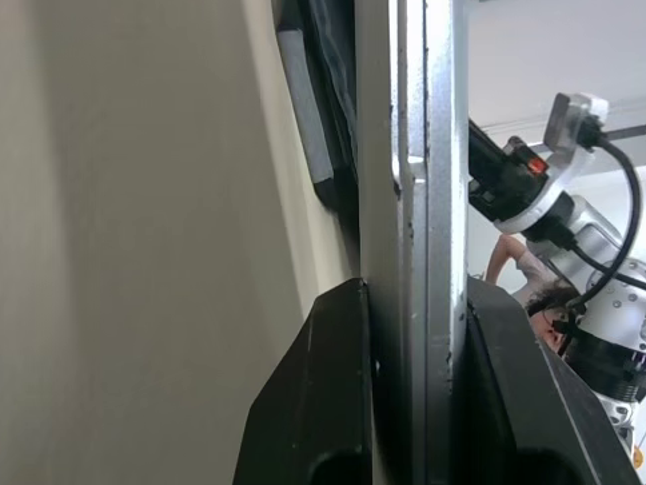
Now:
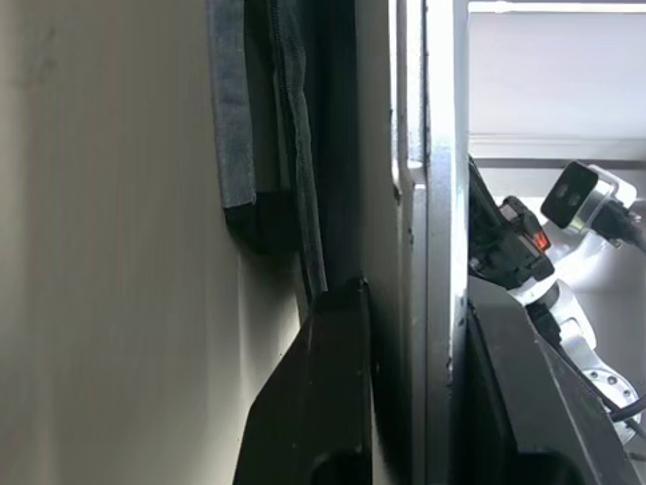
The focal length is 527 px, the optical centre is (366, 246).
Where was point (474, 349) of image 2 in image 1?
on the gripper
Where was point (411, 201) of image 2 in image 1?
moved
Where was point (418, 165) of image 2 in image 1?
moved
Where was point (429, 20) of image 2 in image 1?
moved
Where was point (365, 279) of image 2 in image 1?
on the gripper
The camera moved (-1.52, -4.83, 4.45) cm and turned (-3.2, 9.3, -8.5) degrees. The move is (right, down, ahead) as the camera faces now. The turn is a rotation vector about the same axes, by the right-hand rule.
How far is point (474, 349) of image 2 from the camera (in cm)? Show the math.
Match in image 1: it moves with the camera, so can't triangulate
Estimated depth ≈ 6.8 cm
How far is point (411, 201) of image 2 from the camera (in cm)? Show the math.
Match in image 1: it moved, so can't triangulate
Estimated depth ≈ 6.4 cm
